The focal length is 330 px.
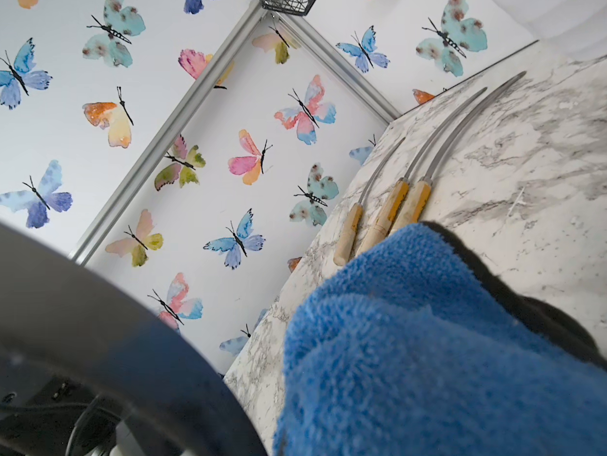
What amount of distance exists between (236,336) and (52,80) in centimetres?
65.1

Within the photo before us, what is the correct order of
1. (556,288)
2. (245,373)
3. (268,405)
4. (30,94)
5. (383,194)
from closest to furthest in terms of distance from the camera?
(556,288)
(268,405)
(383,194)
(245,373)
(30,94)

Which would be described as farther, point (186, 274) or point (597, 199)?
point (186, 274)

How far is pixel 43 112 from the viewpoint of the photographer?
707mm

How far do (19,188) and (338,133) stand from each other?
0.704m

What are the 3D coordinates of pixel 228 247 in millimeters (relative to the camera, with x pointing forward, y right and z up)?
(788, -177, -44)

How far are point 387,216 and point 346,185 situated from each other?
15.28 inches

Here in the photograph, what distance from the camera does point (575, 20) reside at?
264 mm

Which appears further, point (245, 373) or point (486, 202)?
point (245, 373)

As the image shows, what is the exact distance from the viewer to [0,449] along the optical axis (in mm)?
158

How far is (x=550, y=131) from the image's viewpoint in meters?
0.286

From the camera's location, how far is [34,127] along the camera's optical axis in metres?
0.705

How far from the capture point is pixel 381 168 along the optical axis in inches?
24.80

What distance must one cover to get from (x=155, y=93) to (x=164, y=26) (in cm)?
13.4

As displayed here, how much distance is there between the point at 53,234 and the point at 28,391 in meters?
0.676

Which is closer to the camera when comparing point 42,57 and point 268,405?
point 268,405

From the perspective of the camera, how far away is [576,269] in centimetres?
19.4

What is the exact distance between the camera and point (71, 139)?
0.719 m

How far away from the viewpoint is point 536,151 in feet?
0.941

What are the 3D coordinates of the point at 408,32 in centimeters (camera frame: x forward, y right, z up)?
(58.8, 18.8, 32.4)

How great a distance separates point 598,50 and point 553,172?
0.118 m

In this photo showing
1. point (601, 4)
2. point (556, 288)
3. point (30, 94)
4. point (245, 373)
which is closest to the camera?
point (556, 288)

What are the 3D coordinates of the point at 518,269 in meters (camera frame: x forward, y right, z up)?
(0.230, 0.155, -0.028)
